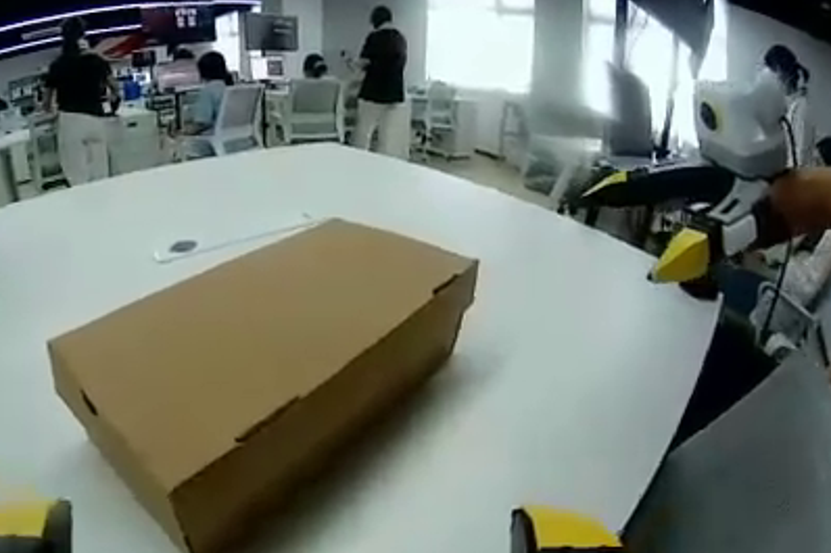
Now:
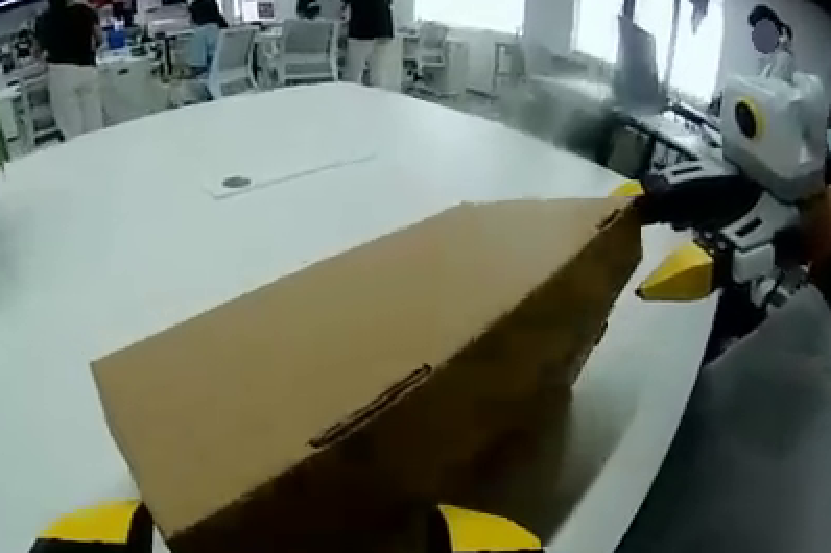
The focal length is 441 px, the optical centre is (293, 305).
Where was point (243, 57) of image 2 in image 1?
[248, 115]
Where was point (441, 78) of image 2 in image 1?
[449, 139]
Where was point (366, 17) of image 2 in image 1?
[379, 77]
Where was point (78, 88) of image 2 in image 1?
[86, 138]
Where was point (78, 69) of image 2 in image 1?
[87, 119]
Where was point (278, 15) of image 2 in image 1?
[287, 74]
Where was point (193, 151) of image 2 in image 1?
[157, 212]
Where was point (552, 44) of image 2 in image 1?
[558, 102]
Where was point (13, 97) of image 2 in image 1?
[26, 140]
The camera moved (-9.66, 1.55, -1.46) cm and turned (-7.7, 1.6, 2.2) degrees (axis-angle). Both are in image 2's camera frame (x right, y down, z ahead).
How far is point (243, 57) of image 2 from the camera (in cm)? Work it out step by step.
Same point in image 1: (248, 115)
Lens distortion: too large to triangulate
Estimated depth ≈ 256.1 cm
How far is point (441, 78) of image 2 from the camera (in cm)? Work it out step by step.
Same point in image 1: (449, 139)
Lens distortion: too large to triangulate
Estimated depth ≈ 411.6 cm
